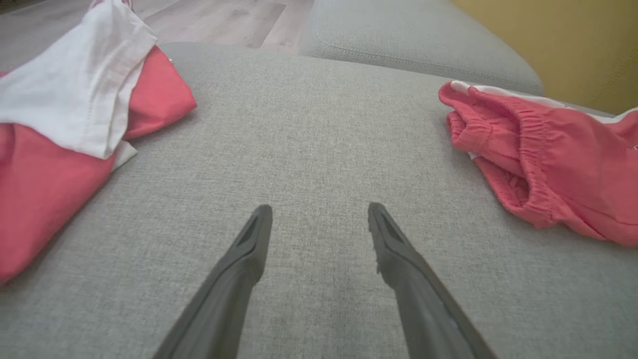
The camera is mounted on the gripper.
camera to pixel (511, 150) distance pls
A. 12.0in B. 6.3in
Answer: B. 6.3in
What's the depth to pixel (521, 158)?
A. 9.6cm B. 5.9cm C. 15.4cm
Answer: C. 15.4cm
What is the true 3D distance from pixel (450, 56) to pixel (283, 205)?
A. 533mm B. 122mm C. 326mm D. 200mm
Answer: A. 533mm
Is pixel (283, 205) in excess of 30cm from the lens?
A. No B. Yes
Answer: A. No
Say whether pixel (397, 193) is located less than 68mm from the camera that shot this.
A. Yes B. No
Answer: B. No
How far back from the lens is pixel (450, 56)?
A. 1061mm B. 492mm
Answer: B. 492mm
